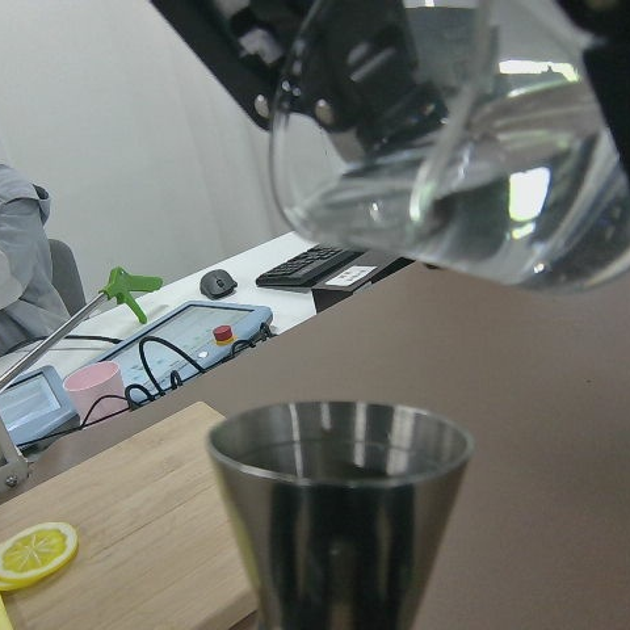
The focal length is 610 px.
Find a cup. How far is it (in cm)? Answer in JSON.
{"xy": [339, 491], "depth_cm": 9.0}
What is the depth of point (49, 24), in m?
2.263
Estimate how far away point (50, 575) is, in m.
0.411
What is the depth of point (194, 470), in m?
0.487
